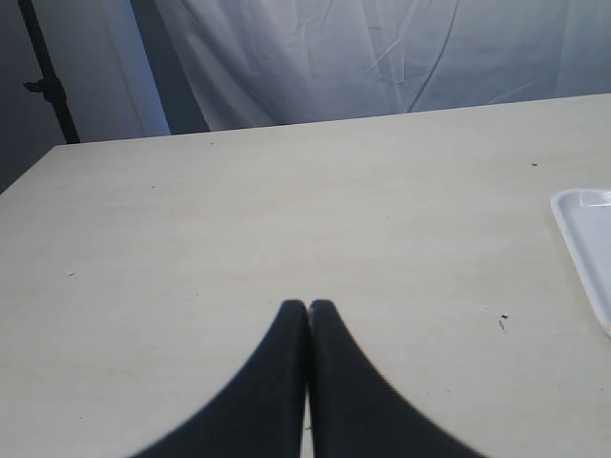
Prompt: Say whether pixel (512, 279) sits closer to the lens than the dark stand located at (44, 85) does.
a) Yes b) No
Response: a

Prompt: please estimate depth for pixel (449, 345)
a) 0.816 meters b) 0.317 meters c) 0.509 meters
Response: b

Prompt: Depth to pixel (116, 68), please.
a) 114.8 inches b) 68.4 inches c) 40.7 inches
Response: c

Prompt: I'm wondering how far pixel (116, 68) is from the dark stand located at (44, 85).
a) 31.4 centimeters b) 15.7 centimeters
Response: a

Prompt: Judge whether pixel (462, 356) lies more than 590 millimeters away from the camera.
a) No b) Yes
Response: a

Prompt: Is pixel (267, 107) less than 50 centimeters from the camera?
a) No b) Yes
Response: a

